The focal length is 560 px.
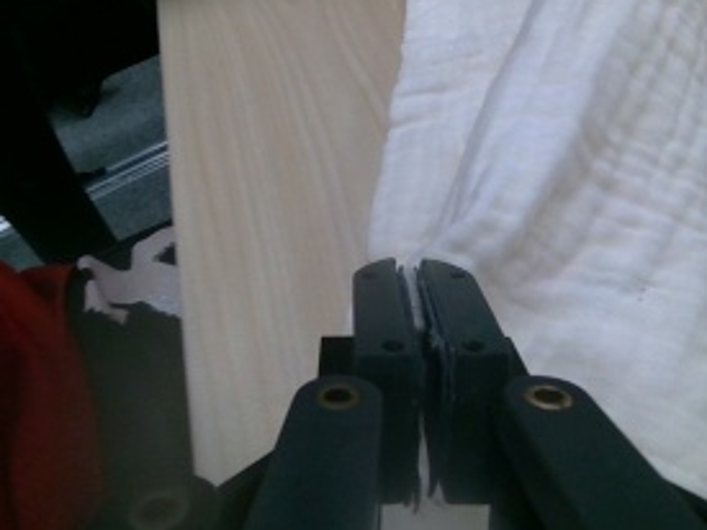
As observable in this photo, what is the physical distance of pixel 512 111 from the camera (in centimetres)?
16.3

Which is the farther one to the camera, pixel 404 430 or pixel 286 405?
pixel 286 405

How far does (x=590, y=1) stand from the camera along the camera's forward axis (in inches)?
7.06

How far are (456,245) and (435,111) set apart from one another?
0.074 metres

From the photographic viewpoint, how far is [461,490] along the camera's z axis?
0.253ft

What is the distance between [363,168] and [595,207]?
7.8cm

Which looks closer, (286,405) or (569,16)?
(286,405)

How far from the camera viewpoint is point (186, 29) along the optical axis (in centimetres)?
28.5

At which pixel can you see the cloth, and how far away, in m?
(574, 183), 0.141 m

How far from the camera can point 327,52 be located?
23.4cm

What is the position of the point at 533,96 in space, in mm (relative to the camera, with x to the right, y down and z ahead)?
(53, -49, 164)

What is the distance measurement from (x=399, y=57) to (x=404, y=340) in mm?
166

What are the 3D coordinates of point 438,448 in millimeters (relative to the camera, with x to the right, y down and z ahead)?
(12, 26, 79)

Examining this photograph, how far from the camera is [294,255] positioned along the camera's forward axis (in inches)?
6.91

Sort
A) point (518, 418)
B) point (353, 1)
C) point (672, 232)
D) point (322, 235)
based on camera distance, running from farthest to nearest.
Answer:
point (353, 1) > point (322, 235) > point (672, 232) > point (518, 418)

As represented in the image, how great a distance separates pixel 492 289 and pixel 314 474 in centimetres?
8.1

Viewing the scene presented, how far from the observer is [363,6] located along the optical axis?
0.805 ft

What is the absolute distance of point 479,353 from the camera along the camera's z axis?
74mm
